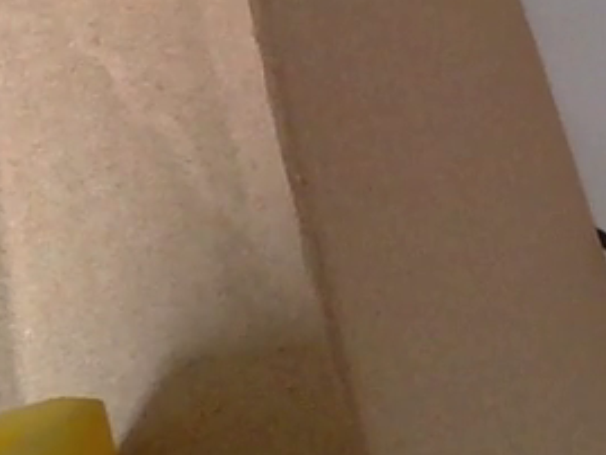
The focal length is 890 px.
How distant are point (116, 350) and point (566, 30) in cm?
18.0

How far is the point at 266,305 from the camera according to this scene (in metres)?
0.095

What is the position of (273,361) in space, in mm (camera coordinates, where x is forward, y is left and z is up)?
(94, 3, -13)

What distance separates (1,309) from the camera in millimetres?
109

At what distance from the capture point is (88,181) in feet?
0.346

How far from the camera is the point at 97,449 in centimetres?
9.6

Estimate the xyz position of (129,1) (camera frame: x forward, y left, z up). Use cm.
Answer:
(10.5, 2.0, 2.7)

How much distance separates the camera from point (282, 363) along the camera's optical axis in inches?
3.69

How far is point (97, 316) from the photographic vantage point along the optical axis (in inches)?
4.07

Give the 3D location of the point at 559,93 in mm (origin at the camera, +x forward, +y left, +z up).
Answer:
(239, -71, 37)

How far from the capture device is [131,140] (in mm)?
103

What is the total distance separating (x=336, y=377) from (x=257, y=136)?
0.087 feet

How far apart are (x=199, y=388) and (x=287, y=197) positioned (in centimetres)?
2.2

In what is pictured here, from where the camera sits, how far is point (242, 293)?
0.316ft

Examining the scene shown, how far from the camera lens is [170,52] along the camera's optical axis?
102 millimetres
